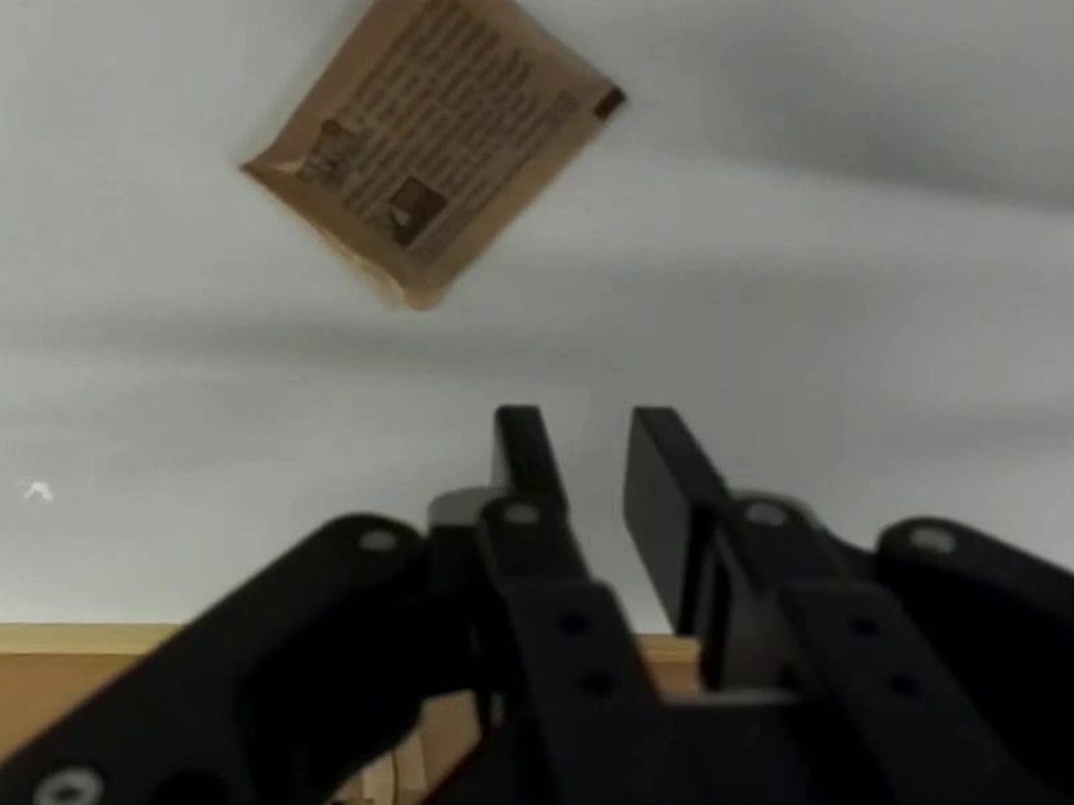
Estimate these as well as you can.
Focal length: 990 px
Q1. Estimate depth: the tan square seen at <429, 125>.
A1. The camera is 191 mm from the tan square seen at <429, 125>.

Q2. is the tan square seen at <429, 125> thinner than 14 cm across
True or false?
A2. True

